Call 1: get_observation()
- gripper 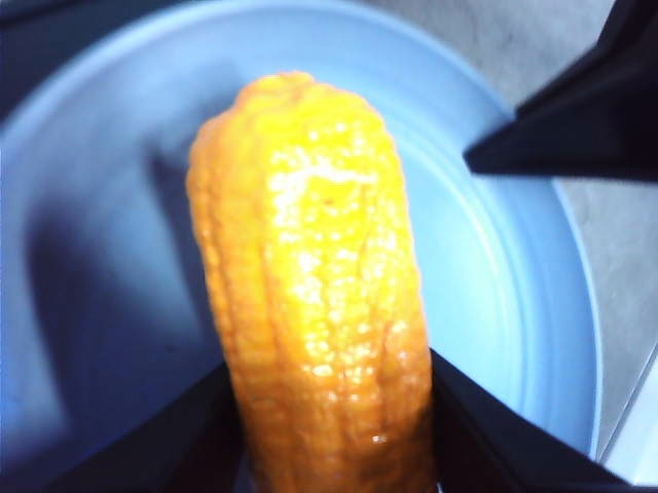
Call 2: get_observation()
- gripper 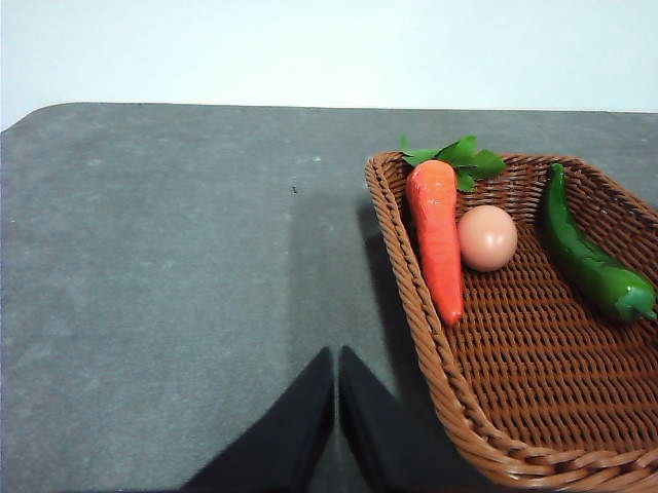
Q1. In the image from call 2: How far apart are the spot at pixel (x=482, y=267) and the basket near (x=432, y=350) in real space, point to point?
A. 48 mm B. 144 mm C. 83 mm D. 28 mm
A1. B

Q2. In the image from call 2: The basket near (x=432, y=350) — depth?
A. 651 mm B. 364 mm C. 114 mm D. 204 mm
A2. D

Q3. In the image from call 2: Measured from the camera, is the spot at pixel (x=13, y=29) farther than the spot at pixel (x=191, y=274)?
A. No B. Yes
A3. B

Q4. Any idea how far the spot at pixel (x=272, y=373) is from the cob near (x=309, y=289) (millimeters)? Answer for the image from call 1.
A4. 19 mm

